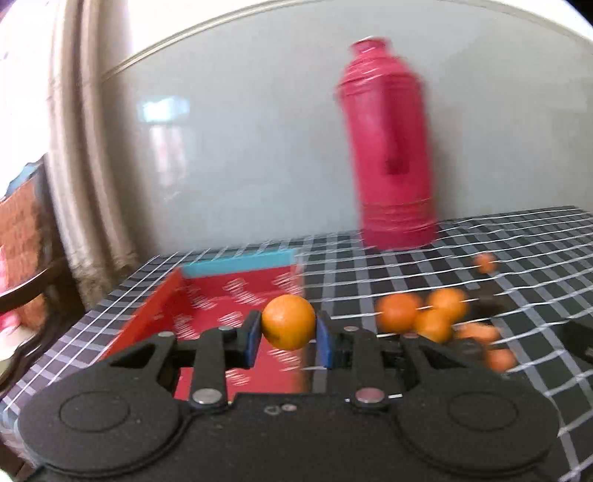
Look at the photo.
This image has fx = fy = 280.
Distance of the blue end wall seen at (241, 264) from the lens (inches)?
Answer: Somewhere near 14.0 inches.
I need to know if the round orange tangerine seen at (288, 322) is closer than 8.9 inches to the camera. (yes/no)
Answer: yes
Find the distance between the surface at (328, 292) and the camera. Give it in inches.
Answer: Somewhere near 13.7 inches.
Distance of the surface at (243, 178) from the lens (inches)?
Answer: I'd estimate 22.5 inches.
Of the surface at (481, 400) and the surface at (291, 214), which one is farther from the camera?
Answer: The surface at (291, 214) is further.
